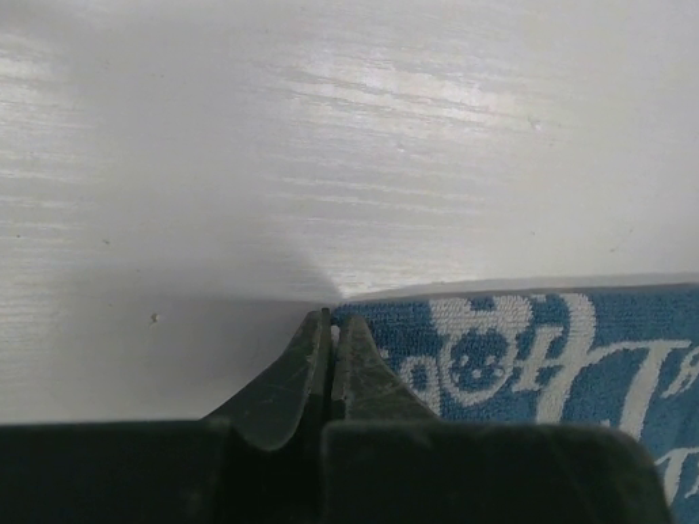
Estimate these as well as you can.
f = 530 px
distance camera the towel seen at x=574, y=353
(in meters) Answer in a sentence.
The distance from the camera to the towel seen at x=574, y=353 is 0.176 m.

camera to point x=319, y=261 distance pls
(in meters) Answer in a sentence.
The estimated depth of point x=319, y=261 from the camera is 0.145 m.

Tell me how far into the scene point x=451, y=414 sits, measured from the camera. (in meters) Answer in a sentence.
The range from the camera to point x=451, y=414 is 0.166 m.

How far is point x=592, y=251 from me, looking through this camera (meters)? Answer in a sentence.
As far as I can tell, point x=592, y=251 is 0.177 m from the camera.

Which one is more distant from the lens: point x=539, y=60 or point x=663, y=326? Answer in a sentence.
Between point x=539, y=60 and point x=663, y=326, the one lying at greater depth is point x=663, y=326.

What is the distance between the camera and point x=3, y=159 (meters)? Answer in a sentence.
Point x=3, y=159 appears at a camera distance of 0.113 m.

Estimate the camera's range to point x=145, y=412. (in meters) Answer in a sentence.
Looking through the camera, point x=145, y=412 is about 0.141 m away.

